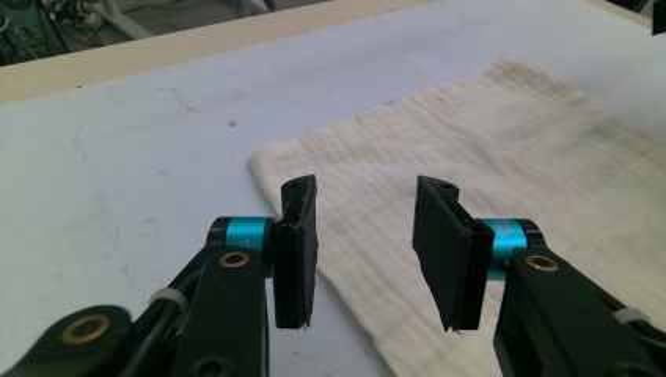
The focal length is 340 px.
Prompt: Could you tell me how far apart the cloth at x=504, y=157 and the surface at x=462, y=193 really are? No need to be exact.
Response: 6 cm

Prompt: the camera and the cloth at x=504, y=157 less than 40 cm apart? Yes or no?
Response: yes

Prompt: Depth reading at the surface at x=270, y=151? No need to be exact.
Response: 23 cm

Prompt: Tell me the distance from the viewpoint to the surface at x=321, y=358. No need to be exact.
Response: 15 cm

Prompt: The surface at x=462, y=193 is less than 30 cm from camera, true? Yes or no?
Response: yes

